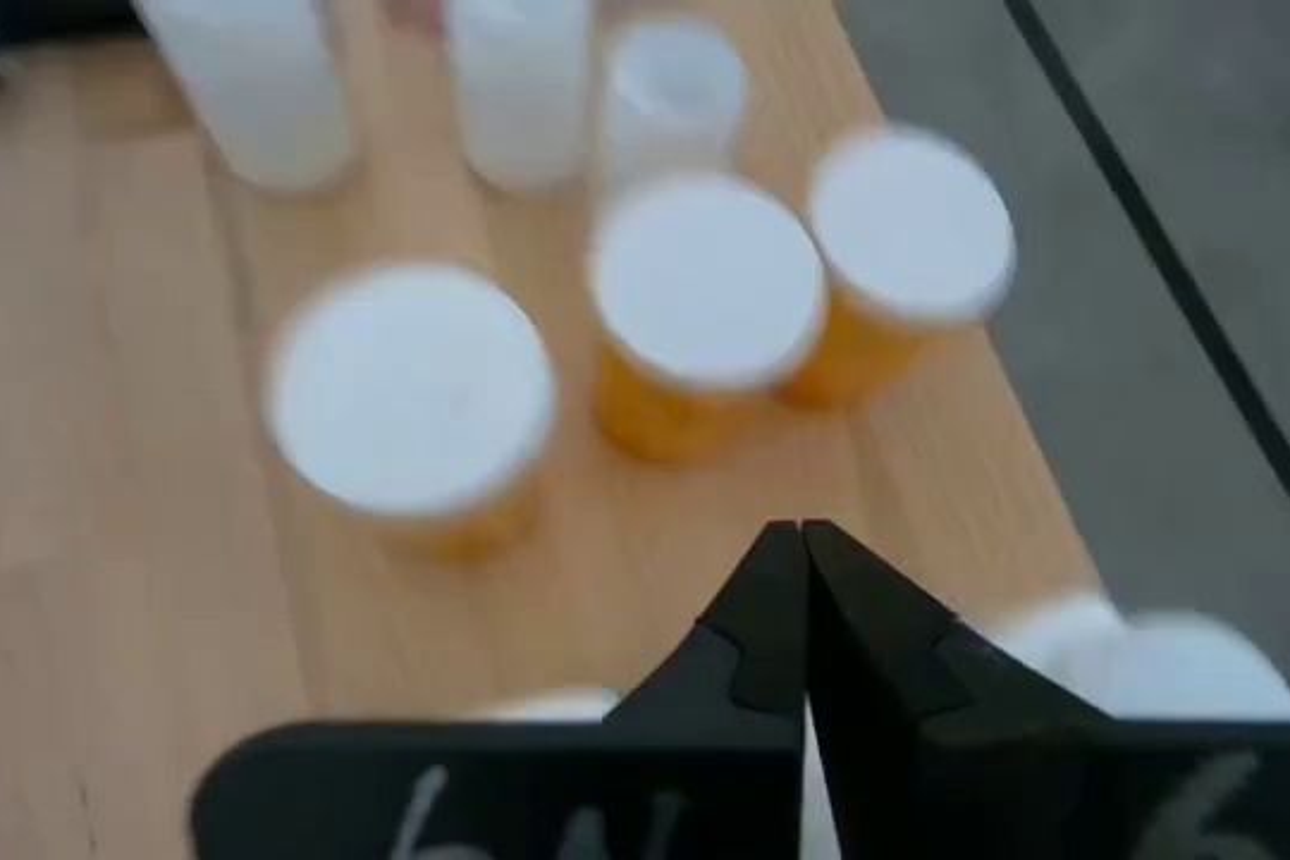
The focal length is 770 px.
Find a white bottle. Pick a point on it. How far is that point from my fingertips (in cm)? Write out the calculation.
Where the fingertips would meet: at (785, 562), depth ≈ 10.9 cm
White bottle: at (242, 46), depth ≈ 16.4 cm
Forward = object depth - fingertip depth = 16.4 - 10.9 = 5.5 cm
Right of the fingertips ≈ -11.1 cm
Down from the fingertips ≈ -10.1 cm
Straight-line distance = sqrt(forward^2 + right^2 + down^2) = sqrt(5.5^2 + (-11.1)^2 + (-10.1)^2) = 16.0 cm
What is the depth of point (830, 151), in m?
0.242
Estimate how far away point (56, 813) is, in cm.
26.8
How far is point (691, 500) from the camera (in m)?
0.198
